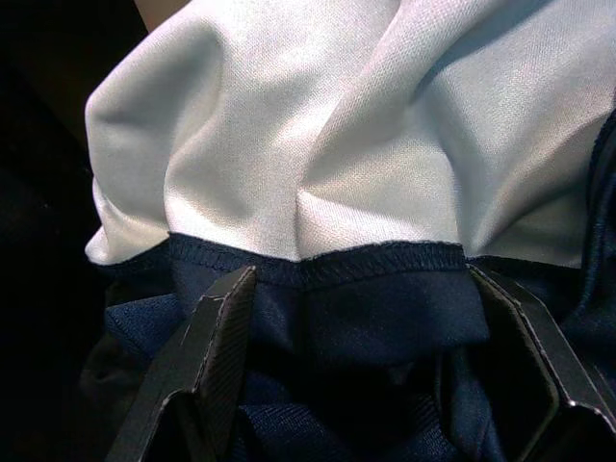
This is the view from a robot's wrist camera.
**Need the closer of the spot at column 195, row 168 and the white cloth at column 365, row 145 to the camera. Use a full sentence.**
In this photo, of the spot at column 195, row 168 and the white cloth at column 365, row 145, the one closer to the camera is the white cloth at column 365, row 145.

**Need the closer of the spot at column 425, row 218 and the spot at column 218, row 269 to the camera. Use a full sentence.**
In this photo, of the spot at column 425, row 218 and the spot at column 218, row 269, the one closer to the camera is the spot at column 425, row 218.

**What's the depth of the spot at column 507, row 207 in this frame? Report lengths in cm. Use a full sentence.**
Looking through the camera, the spot at column 507, row 207 is about 9.8 centimeters away.

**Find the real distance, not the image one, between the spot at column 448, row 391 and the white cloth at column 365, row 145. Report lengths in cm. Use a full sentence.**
Measured in 3D, the distance from the spot at column 448, row 391 to the white cloth at column 365, row 145 is 6.1 centimeters.

